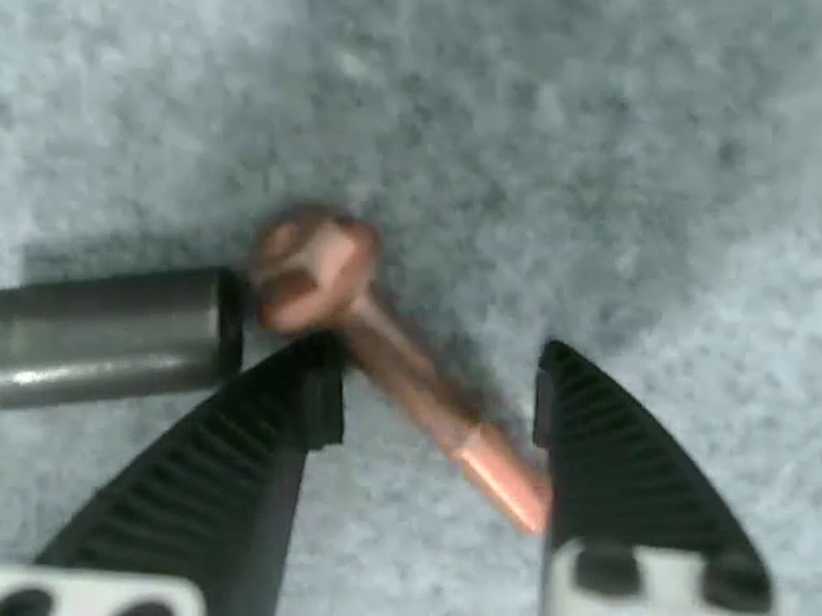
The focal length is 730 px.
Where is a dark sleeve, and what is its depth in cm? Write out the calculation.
Location: (109, 336)
Endpoints: (104, 278), (116, 397)
Apparent size = √((116 − 104)² + (397 − 278)²) = 120 px
True size ≈ 1.9 cm
Depth = focal length × true size / apparent size = 730 × 1.9 / 120 = 11.6 cm
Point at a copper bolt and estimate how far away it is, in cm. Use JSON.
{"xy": [352, 308], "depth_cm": 11.4}
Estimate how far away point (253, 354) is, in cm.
12.5
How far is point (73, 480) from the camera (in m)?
0.132
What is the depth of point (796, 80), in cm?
10.2
